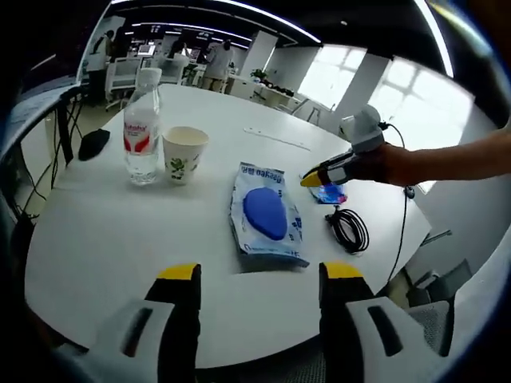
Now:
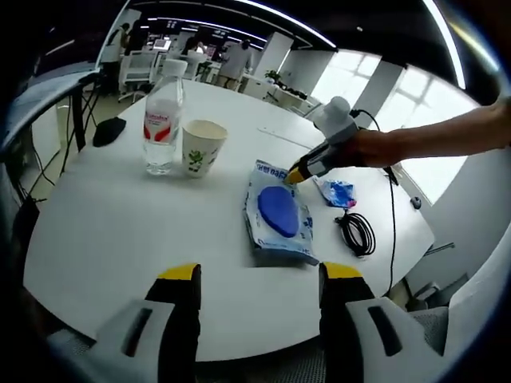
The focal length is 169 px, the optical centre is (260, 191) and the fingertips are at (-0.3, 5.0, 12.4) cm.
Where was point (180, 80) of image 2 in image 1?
[155, 89]
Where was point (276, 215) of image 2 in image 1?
[263, 218]
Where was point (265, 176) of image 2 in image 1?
[250, 178]
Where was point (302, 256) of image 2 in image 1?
[291, 259]
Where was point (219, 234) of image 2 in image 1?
[204, 242]
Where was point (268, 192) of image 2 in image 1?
[254, 195]
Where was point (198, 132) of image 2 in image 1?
[178, 140]
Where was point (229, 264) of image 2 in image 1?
[218, 271]
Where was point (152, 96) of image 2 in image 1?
[131, 106]
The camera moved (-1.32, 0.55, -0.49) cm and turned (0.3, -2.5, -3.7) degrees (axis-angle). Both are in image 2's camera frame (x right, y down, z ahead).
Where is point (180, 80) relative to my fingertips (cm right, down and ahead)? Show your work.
In image 1: (155, 89)
Lens distortion: too large to triangulate
Estimated depth ~ 16.5 cm
Right of the camera ~ -10.4 cm
Down from the camera ~ -14.3 cm
From the fingertips = (right, down, depth) - fingertips = (-10.4, -14.3, 16.5) - (-0.3, 5.0, 12.4) = (-10.1, -19.3, 4.1) cm
Between the fingers? no
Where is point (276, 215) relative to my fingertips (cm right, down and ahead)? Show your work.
In image 1: (263, 218)
Lens distortion: small
Without the rotation = (263, 218) rotated by (-0.3, 2.5, 3.7) degrees = (269, 219)
Disparity in x = 269 - 276 = -7 px, too small to triangulate
Estimated depth ~ 27.0 cm
Right of the camera ~ 2.6 cm
Down from the camera ~ 4.0 cm
From the fingertips = (right, down, depth) - fingertips = (2.6, 4.0, 27.0) - (-0.3, 5.0, 12.4) = (2.9, -1.0, 14.6) cm
Between the fingers? no
